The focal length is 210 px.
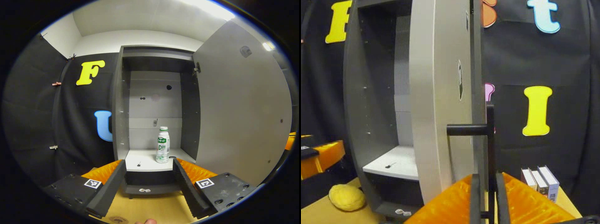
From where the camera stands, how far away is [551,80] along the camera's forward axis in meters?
0.99

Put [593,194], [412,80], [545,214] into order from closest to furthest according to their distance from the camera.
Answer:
[545,214], [412,80], [593,194]

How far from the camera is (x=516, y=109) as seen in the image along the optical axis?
103.8 centimetres

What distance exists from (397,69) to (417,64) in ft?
1.50

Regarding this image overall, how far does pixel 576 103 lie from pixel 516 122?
1.303 ft

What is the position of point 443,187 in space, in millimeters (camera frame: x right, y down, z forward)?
(-6, 53, 116)

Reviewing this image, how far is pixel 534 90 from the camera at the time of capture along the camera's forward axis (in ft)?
3.32

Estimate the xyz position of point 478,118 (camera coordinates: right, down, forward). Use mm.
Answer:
(64, 17, 455)

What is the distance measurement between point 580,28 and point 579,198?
50.69 inches

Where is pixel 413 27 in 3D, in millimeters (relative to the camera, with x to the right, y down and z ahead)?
(-21, -49, 94)

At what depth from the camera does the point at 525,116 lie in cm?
104.1

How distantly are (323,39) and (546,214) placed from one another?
1.14 meters

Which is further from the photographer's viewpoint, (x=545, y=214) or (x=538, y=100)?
(x=538, y=100)

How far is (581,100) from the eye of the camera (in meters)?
0.99

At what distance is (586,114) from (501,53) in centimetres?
67.7

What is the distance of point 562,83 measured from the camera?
39.01 inches

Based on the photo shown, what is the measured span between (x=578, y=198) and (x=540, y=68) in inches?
40.96

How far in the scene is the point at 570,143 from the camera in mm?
1043

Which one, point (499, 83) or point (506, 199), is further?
point (499, 83)

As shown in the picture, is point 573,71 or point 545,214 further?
point 573,71

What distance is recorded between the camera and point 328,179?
0.95 meters

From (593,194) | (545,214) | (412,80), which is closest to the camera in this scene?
(545,214)

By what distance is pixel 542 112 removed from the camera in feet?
3.37
